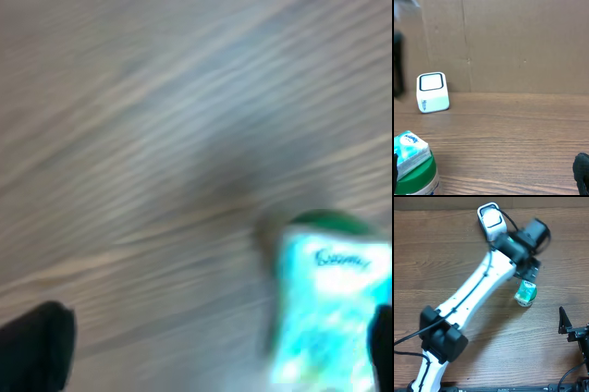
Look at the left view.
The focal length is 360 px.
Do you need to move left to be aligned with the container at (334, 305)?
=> no
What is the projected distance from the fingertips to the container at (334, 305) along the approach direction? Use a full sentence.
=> To be level with the container at (334, 305), the gripper must still advance 5.6 cm.
